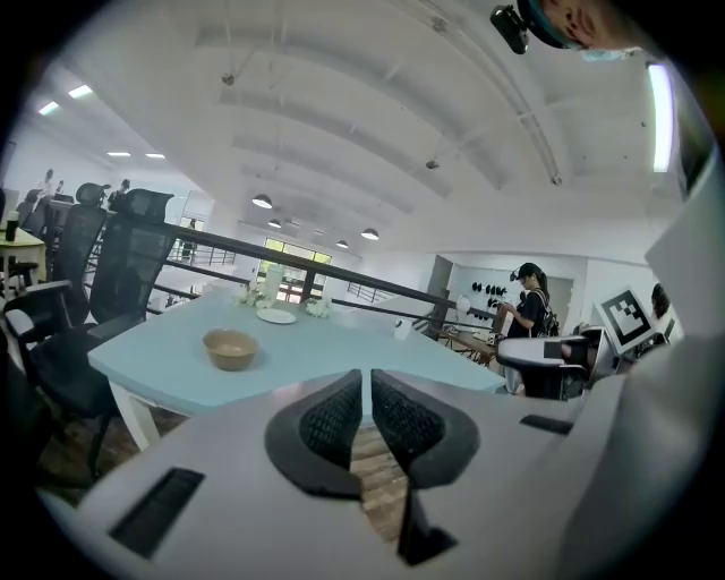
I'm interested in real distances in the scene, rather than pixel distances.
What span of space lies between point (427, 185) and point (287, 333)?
4337 millimetres

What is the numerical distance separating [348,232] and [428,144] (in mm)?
4673

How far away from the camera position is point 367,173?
3.776 meters

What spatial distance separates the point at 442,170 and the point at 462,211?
1025 millimetres

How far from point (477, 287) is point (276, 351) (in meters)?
5.408

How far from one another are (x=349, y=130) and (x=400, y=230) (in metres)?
3.262

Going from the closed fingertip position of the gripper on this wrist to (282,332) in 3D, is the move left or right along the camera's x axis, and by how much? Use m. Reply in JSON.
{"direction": "left", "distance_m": 0.269}

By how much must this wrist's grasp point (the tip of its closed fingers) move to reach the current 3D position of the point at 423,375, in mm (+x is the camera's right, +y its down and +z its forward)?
(173, 211, 362)

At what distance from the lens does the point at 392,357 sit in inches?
22.12

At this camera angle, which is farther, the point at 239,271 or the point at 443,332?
the point at 239,271

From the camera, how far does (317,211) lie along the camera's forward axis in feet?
18.317

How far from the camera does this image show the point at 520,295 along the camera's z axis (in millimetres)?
3433

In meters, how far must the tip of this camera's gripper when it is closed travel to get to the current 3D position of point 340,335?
0.556

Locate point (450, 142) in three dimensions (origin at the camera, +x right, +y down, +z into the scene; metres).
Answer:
(1.403, -2.371, 2.084)

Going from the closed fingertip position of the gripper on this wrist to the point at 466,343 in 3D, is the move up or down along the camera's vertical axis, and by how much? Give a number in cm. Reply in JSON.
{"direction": "down", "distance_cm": 38.2}

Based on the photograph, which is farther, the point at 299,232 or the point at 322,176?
the point at 299,232

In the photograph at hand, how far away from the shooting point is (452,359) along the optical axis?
67.0 cm

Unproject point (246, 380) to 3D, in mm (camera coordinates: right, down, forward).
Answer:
(-214, 168, 256)

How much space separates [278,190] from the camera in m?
4.614

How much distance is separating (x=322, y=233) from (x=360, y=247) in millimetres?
1690

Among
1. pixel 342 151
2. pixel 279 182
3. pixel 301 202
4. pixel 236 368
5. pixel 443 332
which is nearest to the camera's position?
pixel 236 368

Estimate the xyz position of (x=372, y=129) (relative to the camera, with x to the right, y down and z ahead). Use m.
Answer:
(0.162, -2.952, 2.495)

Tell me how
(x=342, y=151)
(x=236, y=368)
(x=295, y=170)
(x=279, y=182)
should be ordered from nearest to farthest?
(x=236, y=368) < (x=342, y=151) < (x=295, y=170) < (x=279, y=182)

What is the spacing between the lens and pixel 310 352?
44.5 cm

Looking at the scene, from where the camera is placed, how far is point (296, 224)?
612.3 cm

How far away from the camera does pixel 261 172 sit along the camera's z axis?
3861 millimetres

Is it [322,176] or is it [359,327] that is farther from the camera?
[322,176]
